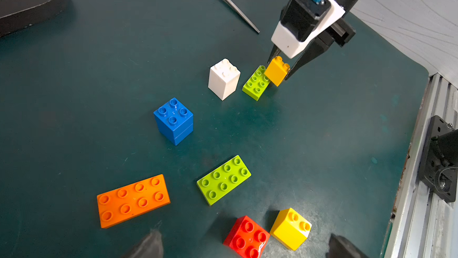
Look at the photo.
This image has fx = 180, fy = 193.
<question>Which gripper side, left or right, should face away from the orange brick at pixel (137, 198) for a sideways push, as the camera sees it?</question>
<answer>Right</answer>
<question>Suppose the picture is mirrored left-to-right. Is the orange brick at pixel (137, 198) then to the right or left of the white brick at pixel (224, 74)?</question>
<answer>Right</answer>
